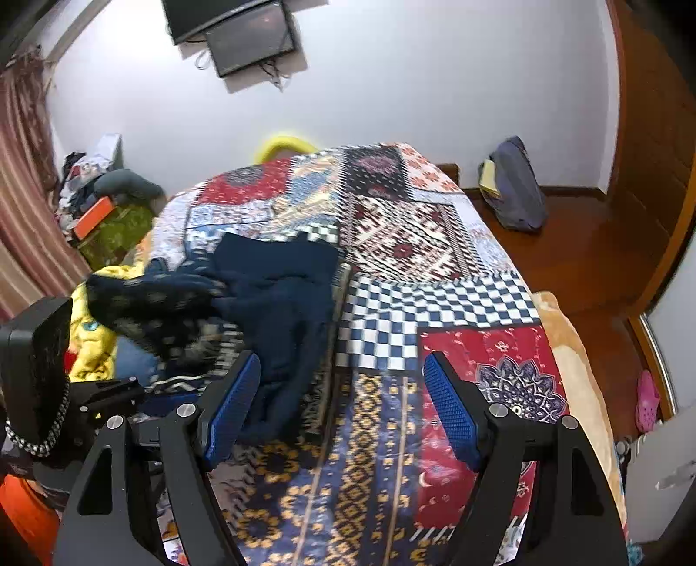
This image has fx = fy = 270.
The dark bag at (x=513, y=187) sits 102.2 centimeters from the camera.
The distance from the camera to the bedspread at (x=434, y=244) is 42.2 centimeters.
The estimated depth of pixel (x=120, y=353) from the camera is 37.8 centimeters.
